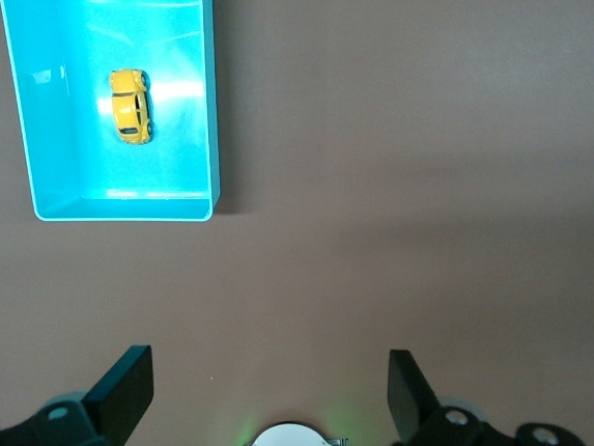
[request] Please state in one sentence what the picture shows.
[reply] The picture shows a yellow toy car inside a blue plastic container on a plain greyish-brown surface, with two black gripper fingers at the lower edge.
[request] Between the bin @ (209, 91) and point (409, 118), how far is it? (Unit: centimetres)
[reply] 29.0 cm
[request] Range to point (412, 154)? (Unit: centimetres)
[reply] 60.6 cm
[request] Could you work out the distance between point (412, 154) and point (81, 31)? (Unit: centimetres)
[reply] 51.5 cm
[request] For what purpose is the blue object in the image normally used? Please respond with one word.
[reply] Storage
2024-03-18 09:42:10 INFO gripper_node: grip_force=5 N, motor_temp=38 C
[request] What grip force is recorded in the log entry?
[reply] The recorded grip force is 5 N.
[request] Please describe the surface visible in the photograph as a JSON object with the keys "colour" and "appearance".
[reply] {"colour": "greyish brown", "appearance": "smooth and plain"}
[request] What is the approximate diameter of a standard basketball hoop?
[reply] Approximately 46 centimetres (18 inches)
